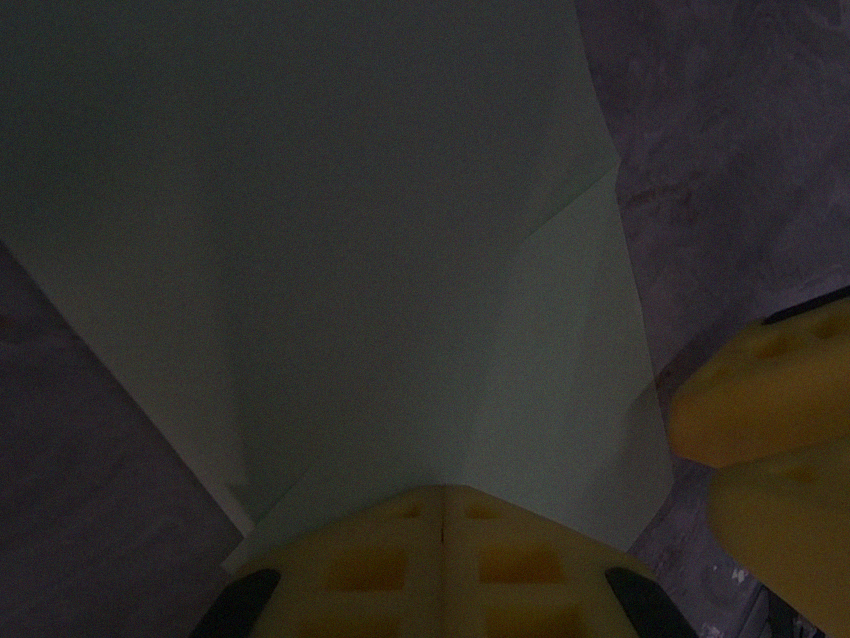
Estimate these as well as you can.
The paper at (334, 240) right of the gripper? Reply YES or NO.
NO

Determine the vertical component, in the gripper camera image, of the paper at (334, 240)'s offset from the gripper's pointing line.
Up 0.050 metres

